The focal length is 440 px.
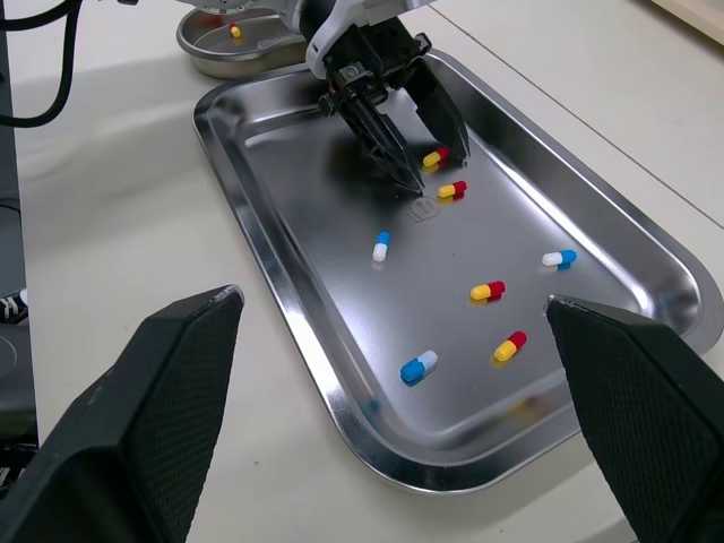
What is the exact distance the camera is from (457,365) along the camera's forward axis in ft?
0.71

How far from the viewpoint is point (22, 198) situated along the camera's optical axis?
11.06 inches

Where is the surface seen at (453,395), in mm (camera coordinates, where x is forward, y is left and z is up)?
(209, -43, -56)

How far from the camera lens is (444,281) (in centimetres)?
24.8

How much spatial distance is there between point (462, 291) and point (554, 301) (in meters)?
0.14

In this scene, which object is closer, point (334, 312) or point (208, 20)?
point (334, 312)

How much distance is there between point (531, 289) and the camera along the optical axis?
0.25 meters

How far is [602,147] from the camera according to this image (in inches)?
12.69

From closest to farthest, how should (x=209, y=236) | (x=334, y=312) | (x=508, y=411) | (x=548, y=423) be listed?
(x=548, y=423), (x=508, y=411), (x=334, y=312), (x=209, y=236)

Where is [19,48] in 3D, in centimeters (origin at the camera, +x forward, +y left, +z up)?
(38.4, 30.4, 20.3)

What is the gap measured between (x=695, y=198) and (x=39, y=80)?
0.51m

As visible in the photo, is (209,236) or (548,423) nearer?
(548,423)

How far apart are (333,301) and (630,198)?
0.21 meters

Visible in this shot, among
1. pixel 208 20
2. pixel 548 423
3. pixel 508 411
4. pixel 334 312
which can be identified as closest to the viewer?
pixel 548 423

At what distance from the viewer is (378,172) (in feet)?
0.98

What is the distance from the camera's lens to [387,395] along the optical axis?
208 millimetres

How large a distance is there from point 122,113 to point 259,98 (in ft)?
0.36

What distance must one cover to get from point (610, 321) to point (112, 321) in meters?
0.23

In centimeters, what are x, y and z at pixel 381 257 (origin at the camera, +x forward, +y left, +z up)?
(25.3, -1.1, 1.1)

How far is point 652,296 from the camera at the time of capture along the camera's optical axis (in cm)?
23.8

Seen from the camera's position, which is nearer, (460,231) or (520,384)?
(520,384)

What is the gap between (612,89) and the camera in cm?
36.9

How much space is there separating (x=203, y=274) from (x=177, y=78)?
210 mm
